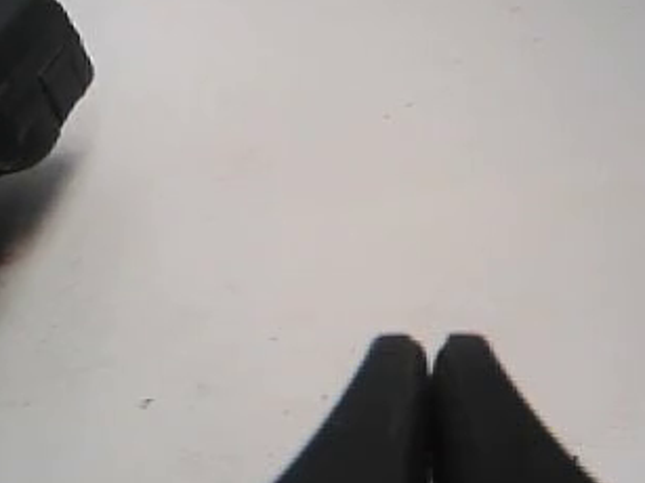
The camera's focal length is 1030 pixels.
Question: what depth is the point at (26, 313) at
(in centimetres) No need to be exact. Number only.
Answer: 43

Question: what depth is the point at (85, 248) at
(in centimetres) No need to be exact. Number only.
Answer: 46

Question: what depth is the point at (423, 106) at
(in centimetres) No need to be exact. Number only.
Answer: 50

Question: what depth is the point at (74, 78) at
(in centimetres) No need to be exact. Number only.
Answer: 48

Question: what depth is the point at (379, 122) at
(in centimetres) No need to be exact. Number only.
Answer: 50

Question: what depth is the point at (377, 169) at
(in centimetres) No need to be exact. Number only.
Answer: 47

